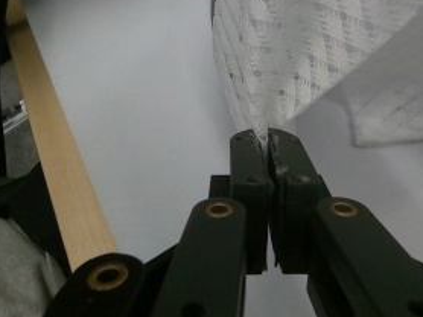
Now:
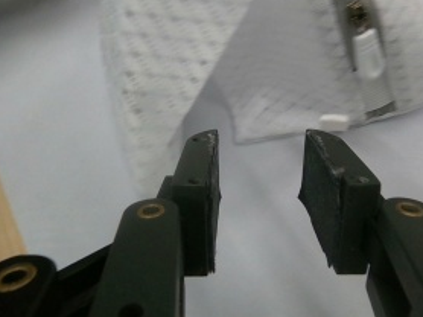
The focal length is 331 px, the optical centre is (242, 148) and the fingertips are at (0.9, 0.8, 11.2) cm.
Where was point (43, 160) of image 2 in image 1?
[126, 143]
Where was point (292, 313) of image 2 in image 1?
out of view
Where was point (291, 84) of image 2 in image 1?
out of view
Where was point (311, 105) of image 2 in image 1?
out of view
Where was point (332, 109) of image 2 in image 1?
out of view
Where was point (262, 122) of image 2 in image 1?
[392, 124]
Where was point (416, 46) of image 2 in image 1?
out of view
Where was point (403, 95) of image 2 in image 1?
out of view
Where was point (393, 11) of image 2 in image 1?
out of view
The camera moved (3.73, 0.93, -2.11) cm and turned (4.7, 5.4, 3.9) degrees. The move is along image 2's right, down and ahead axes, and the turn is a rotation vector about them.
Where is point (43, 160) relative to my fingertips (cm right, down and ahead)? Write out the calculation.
In image 1: (126, 143)
Lens distortion: small
Without the rotation = (126, 143) rotated by (-4.7, -5.4, -3.9) degrees = (90, 180)
Disparity in x = 90 - 43 = 47 px
Pixels from centre = 90 - 242 = -152 px
Depth = (focal length * move right - pixels from centre * move ahead) / disparity = (331 * 3.73 - (-152) * (-2.11)) / 47 = (1234.63 - 320.72) / 47 = 913.91 / 47 = 19.4 cm
Right of the camera = (x - centre x) * depth / focal length = (43 - 242) * 19.4 / 331 = -11.7 cm
Down from the camera = (y - centre y) * depth / focal length = (160 - 148) * 19.4 / 331 = 0.7 cm
Offset = (right, down, depth) - fingertips = (-11.7, 0.7, 19.4) - (0.9, 0.8, 11.2) = (-12.6, -0.1, 8.2) cm
Between the fingers? no
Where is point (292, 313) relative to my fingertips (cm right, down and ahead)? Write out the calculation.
In image 1: out of view, so can't triangulate
Depth ~ 12.6 cm
Right of the camera = (x - centre x) * depth / focal length = (292 - 242) * 12.6 / 331 = 1.9 cm
Down from the camera = (y - centre y) * depth / focal length = (313 - 148) * 12.6 / 331 = 6.3 cm
Offset = (right, down, depth) - fingertips = (1.9, 6.3, 12.6) - (0.9, 0.8, 11.2) = (1.0, 5.5, 1.4) cm
Between the fingers? no
